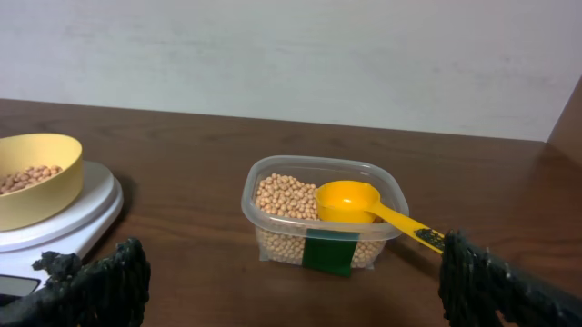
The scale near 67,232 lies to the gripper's left.
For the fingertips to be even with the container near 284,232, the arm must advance 13.7 centimeters.
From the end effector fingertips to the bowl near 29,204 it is 27.3 centimeters.
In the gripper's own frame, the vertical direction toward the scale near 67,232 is down.
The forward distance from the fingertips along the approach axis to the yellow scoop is 18.8 centimeters.
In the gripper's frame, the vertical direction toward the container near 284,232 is down.
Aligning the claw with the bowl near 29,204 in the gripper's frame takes 22.4 centimeters left and 6.7 centimeters down.
